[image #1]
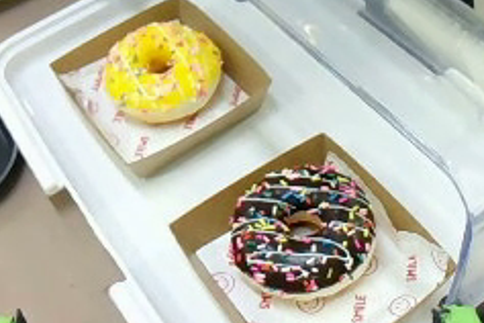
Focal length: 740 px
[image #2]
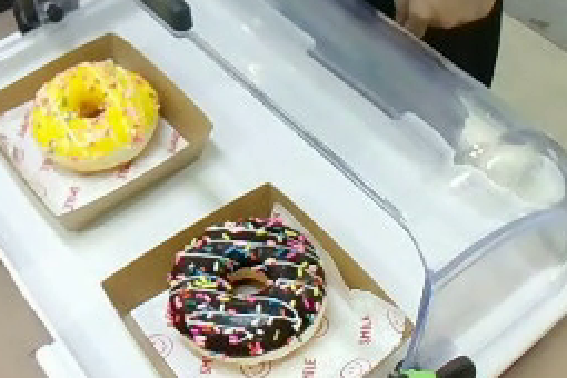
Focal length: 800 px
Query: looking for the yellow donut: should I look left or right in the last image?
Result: left
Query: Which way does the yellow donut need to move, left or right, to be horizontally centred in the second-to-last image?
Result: right
